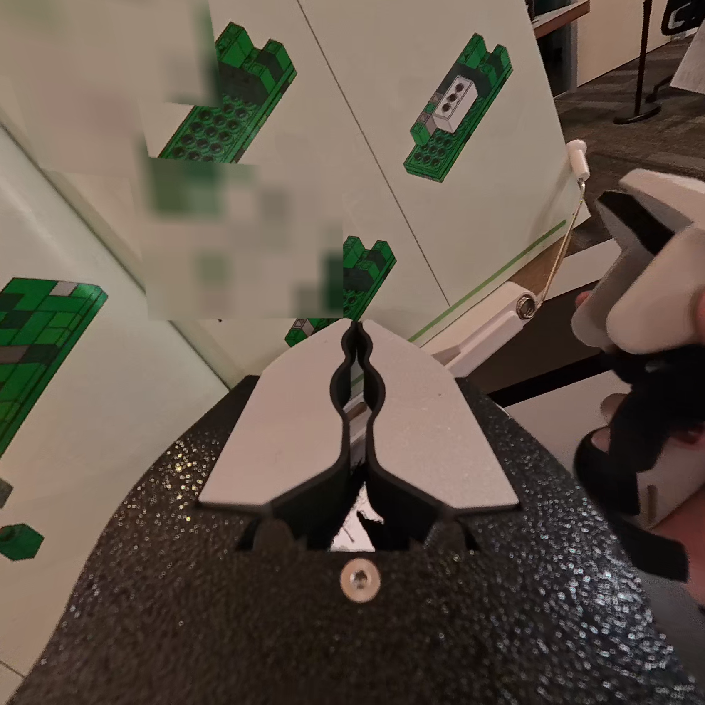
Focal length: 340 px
Point [635, 69] sits 284.7 centimeters from the camera.
Out of point [22, 401] and point [471, 41], closest to the camera is point [22, 401].
Measured point to point, point [238, 463] and point [70, 258] are 8.4 centimeters apart.
The distance from the camera to point [70, 258] is 10.1 centimeters.
